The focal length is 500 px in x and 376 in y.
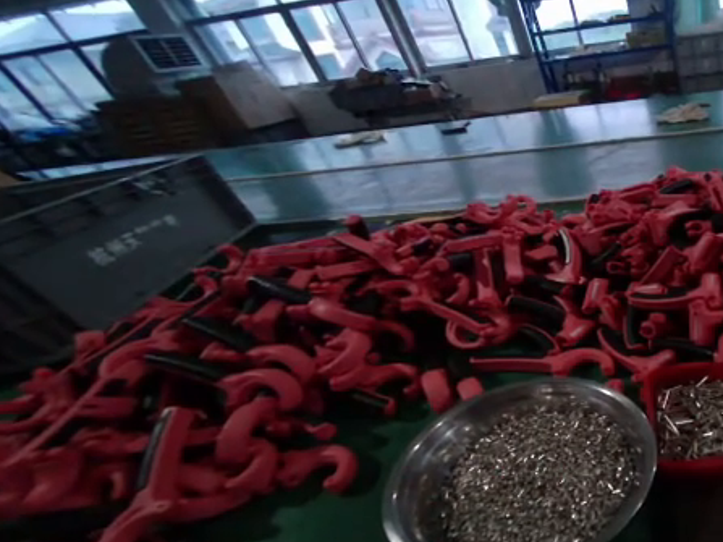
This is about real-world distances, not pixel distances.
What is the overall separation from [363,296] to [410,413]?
196 millimetres

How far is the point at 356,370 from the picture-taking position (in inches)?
22.35

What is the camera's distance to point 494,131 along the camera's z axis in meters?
6.429

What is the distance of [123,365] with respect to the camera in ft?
2.061

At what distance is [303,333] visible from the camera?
0.656 m

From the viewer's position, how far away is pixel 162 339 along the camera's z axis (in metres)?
0.660

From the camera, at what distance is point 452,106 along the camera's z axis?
689.2cm

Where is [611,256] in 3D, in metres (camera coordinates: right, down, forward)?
(0.274, -0.021, 0.565)

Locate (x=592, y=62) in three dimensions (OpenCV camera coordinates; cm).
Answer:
(224.5, -305.3, 503.6)

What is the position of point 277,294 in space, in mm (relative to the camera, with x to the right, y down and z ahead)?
(-77, 33, 651)

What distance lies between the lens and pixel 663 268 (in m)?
0.496

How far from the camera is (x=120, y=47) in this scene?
7798 mm

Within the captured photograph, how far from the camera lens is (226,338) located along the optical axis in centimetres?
63.0
